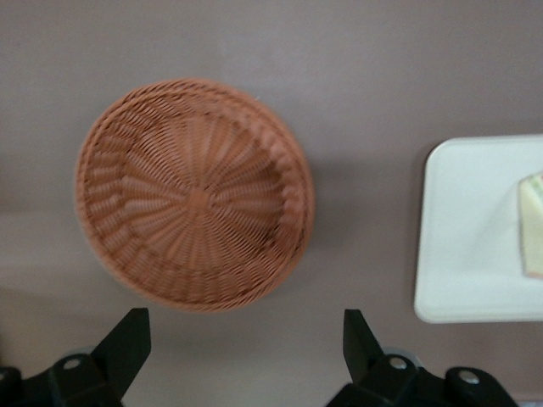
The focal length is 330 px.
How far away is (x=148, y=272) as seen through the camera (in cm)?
45.0

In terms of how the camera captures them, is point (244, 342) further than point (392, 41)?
Yes

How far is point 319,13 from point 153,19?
0.20 metres

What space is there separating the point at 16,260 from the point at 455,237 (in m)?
0.64

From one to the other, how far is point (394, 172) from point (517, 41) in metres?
0.20

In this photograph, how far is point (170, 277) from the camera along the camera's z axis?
1.500 feet

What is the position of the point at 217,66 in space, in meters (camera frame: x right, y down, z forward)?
(-0.070, -0.175, 0.406)

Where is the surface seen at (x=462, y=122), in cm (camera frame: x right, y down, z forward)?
(24.0, -10.8, 41.5)

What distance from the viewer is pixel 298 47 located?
39.7cm

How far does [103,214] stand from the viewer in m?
0.43

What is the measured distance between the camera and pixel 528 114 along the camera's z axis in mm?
409

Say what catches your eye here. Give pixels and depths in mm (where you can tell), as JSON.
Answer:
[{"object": "tray", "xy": [467, 255], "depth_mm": 462}, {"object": "basket", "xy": [196, 196], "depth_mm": 440}, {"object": "sandwich", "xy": [533, 225]}]

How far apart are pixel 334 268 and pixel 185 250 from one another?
215 mm

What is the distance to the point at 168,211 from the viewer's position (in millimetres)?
447

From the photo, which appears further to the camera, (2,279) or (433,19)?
(2,279)

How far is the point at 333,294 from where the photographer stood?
0.49 m

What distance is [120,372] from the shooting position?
12.0 cm
